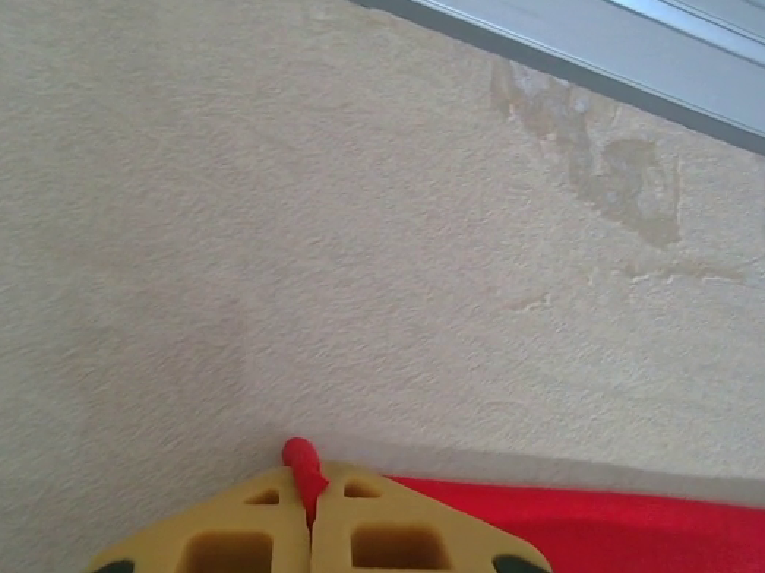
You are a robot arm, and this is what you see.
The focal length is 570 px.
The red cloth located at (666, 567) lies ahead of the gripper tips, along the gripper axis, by 0.01 m.
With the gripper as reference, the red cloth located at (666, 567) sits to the right.
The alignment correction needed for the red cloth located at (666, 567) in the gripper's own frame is 0.07 m to the right and 0.03 m down.
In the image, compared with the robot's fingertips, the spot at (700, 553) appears lower.
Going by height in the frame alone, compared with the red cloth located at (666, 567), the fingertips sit higher.
